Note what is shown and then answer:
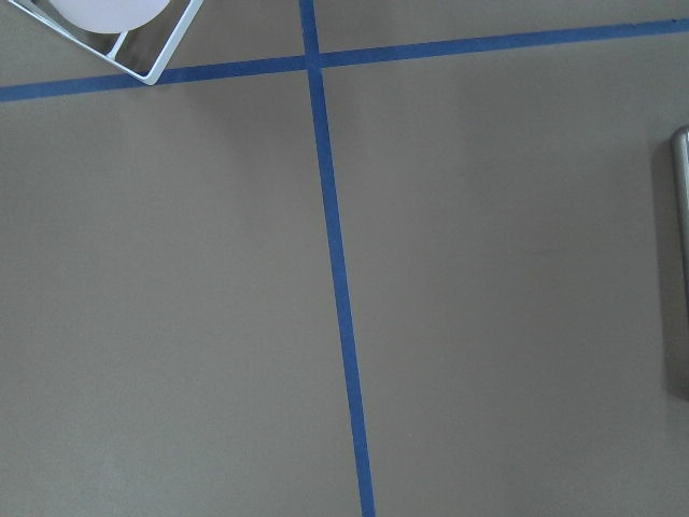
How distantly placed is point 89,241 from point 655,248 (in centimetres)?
40.8

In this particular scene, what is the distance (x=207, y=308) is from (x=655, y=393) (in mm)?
340

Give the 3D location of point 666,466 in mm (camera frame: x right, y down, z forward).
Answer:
(247, 158, 383)

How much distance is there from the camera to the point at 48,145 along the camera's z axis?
1.119 ft

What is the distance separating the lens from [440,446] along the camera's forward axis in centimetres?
37.1

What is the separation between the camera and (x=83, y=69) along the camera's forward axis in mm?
340

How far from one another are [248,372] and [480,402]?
0.17 metres

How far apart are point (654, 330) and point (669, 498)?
133mm

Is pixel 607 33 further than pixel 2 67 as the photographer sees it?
Yes

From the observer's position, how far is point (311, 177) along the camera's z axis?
13.92 inches

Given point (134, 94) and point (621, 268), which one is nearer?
point (134, 94)

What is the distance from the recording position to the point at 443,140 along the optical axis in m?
0.36

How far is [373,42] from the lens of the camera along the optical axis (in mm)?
351

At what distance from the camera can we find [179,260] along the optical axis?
35.1cm

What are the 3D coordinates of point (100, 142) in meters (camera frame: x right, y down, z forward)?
(-0.168, -0.081, 0.343)

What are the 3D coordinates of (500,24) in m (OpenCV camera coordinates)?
(0.110, -0.169, 0.355)

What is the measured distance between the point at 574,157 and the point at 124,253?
1.076 feet

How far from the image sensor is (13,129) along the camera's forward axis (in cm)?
33.9

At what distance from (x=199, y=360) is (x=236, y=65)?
0.682ft

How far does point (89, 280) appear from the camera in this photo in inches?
13.69
